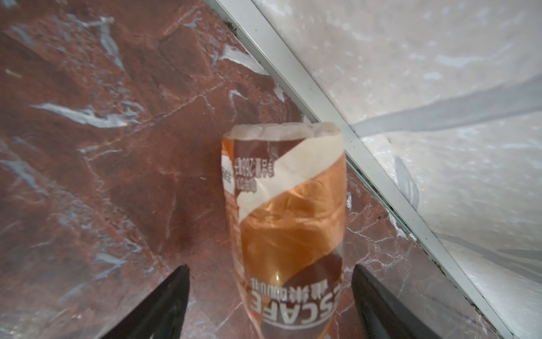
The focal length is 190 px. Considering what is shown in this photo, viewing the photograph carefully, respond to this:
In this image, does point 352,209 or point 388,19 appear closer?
point 388,19

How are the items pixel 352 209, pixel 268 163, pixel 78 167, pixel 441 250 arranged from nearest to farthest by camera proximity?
pixel 268 163, pixel 78 167, pixel 352 209, pixel 441 250

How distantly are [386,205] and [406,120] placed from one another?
0.339ft

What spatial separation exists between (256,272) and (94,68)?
4.48 inches

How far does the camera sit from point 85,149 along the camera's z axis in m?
0.09

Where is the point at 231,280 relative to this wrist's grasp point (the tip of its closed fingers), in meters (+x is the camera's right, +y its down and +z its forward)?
(-0.024, 0.016, 0.028)

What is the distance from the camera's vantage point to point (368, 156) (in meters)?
0.20

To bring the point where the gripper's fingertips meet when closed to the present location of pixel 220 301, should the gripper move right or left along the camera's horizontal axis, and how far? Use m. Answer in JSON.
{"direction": "left", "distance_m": 0.031}

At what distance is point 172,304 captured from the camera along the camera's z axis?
0.261 ft

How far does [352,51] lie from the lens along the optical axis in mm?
130

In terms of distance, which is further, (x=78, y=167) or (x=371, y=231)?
(x=371, y=231)

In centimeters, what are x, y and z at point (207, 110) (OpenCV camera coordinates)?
(-3.7, -3.2, 11.2)

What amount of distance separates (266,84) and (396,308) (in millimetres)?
124

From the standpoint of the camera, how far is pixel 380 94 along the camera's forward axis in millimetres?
144

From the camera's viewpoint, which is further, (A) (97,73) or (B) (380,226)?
(B) (380,226)

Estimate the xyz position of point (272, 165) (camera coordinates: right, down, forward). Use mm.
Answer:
(1, -1, 65)

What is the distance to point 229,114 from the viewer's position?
0.12 meters

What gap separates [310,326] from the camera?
78 millimetres

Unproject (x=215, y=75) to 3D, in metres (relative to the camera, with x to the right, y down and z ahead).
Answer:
(-0.032, -0.051, 0.113)

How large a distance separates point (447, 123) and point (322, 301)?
0.14 m

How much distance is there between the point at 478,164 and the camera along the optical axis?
0.14 m

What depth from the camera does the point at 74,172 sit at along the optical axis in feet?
0.29

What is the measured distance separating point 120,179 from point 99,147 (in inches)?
0.66

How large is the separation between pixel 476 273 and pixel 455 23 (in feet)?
1.20

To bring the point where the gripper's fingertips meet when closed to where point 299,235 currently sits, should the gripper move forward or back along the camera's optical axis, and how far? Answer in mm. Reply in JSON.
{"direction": "back", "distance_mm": 26}

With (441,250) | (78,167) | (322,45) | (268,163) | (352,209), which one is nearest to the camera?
(268,163)

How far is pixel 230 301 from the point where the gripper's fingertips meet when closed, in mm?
47
